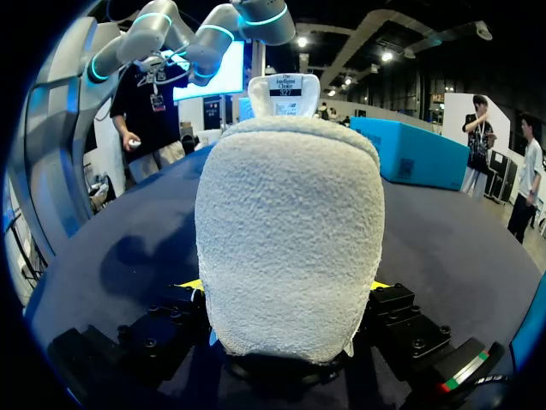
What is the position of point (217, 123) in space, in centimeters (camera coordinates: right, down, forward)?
(-142.0, -202.9, 406.8)

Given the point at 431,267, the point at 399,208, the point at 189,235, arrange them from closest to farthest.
1. the point at 431,267
2. the point at 189,235
3. the point at 399,208

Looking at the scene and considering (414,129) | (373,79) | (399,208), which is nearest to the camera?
(399,208)

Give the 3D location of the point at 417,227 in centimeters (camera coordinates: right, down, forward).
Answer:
(20.4, 3.1, 19.6)

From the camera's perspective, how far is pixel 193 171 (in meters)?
0.441

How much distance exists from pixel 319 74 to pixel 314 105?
7.410 m

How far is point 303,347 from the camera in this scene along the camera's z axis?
48 millimetres

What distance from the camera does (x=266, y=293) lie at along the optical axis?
0.166 feet

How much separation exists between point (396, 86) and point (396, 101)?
0.660m

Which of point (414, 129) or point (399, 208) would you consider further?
point (414, 129)

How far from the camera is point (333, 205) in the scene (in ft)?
0.158

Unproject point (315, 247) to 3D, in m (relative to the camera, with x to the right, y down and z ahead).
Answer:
(0.012, 0.012, 0.049)

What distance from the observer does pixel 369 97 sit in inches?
213.39

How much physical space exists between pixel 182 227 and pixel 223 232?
192 mm

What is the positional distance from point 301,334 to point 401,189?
1.279 feet

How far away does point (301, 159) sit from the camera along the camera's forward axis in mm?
49

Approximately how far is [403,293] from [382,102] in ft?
25.048

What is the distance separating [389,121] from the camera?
12.78 inches

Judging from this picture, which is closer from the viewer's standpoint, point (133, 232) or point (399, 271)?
point (399, 271)

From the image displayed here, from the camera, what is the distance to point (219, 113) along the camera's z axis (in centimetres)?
393.3

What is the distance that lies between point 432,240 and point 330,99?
23.534 ft

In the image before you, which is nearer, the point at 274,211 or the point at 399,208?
the point at 274,211

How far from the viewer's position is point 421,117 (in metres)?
4.141
